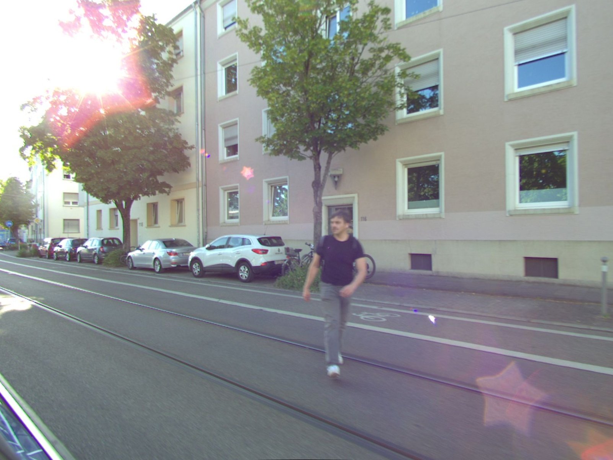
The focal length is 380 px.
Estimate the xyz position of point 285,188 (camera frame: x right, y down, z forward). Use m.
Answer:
(-0.95, -1.80, 17.23)

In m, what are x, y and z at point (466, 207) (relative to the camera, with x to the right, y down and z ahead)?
(4.75, -0.64, 11.33)

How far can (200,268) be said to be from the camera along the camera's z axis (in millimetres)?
14157

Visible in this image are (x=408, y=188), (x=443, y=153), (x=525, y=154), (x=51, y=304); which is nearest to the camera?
(x=51, y=304)

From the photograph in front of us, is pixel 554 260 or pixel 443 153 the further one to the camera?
pixel 443 153

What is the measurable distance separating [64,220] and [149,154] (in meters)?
35.9

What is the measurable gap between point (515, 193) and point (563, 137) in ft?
5.69

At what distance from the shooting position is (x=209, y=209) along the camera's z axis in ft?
66.4

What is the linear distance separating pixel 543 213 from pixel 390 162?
485 cm

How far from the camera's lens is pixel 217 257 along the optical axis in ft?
44.4

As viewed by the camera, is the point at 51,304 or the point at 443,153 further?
the point at 443,153

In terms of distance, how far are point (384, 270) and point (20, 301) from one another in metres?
10.4

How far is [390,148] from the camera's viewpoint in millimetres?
13047

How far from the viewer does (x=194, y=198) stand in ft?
68.9

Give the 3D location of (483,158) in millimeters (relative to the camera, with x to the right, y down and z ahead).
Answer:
(5105, -1994, 11028)

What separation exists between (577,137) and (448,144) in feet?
10.7

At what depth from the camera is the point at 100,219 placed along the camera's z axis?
102ft

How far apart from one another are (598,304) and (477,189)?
14.2 feet

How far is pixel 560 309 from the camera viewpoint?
7.72 metres

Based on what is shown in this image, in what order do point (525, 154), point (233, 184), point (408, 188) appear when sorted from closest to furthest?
point (525, 154) → point (408, 188) → point (233, 184)

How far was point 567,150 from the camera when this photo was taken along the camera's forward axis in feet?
32.2

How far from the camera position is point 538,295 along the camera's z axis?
889cm

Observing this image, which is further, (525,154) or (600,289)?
(525,154)
